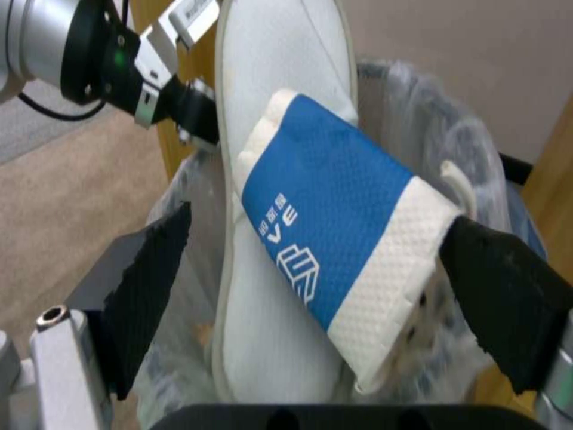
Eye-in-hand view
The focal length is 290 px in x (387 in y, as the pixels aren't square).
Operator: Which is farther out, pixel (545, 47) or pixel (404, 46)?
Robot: Farther: pixel (404, 46)
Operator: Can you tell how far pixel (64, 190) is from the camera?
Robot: Somewhere near 72.1 cm.
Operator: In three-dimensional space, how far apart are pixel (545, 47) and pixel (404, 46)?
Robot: I'd say 32.8 cm.
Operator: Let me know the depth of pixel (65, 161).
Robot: About 79.1 cm from the camera.
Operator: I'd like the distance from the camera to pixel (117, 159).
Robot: Roughly 81.0 cm from the viewpoint.
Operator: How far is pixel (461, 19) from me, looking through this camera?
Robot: It's 76.2 cm away.
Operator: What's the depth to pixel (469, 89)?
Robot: 81.8 cm or so.
